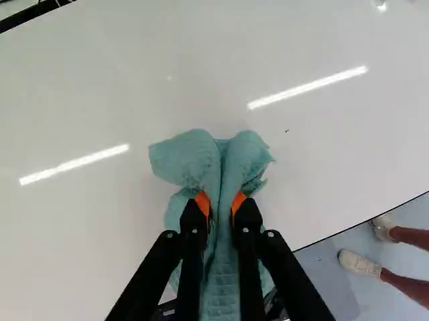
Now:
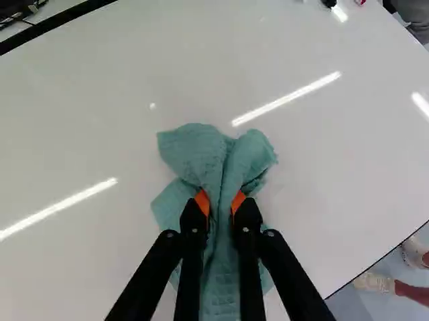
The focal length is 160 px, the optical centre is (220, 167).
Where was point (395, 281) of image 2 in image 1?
[382, 268]
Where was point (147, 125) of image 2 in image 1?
[217, 79]
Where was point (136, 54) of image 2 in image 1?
[210, 15]
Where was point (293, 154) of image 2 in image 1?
[336, 119]
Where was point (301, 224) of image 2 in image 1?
[333, 173]
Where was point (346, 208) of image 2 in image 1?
[370, 167]
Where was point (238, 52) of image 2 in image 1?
[299, 26]
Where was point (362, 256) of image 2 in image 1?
[376, 203]
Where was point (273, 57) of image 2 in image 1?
[329, 34]
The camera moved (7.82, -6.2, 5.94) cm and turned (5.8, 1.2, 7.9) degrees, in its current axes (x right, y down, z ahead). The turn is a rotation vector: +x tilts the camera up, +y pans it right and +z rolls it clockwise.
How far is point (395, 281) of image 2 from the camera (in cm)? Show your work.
In image 1: (382, 268)
Lens distortion: too large to triangulate
Estimated depth ≈ 81.2 cm
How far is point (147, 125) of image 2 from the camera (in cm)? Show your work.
In image 1: (217, 79)
Lens distortion: small
Without the rotation = (217, 79) rotated by (-5.8, -1.2, -7.9) degrees = (203, 100)
Parallax in x = 203 − 147 = 56 px
Pixels from centre = 203 − 220 = -17 px
Depth = (focal length × move right − pixels from centre × move ahead) / parallax = (160 × 7.82 − (-17) × 5.94) / 56 = (1251.2 − (-100.98)) / 56 = 1352.18 / 56 = 24.1 cm
